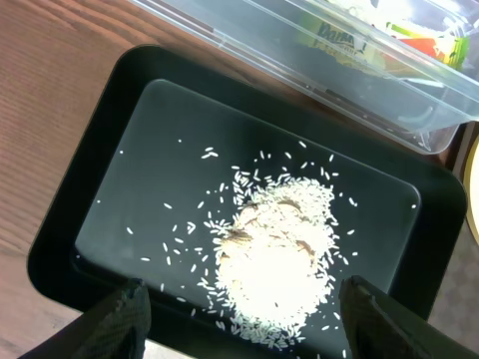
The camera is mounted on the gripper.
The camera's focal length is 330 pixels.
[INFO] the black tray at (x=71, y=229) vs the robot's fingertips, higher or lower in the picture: higher
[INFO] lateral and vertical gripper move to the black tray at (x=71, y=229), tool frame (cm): left by 13.2, down by 7.3
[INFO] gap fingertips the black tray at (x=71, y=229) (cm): 20.3
